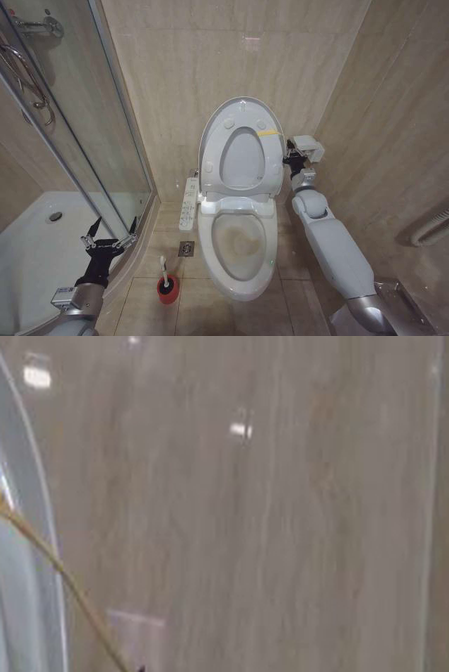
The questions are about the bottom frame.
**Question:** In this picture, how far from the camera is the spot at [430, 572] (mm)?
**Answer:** The distance between the lens and the spot at [430, 572] is 542 mm.

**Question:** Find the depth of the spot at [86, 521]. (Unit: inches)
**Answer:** The spot at [86, 521] sits 19.1 in from the camera.

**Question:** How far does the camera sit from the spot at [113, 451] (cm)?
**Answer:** The depth of the spot at [113, 451] is 50.5 cm.

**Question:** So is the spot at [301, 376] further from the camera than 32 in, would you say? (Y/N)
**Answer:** N.

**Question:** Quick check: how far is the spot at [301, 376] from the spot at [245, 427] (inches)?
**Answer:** The estimated distance from the spot at [245, 427] to the spot at [301, 376] is 2.8 in.

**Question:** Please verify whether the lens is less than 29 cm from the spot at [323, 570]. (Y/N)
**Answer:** N.

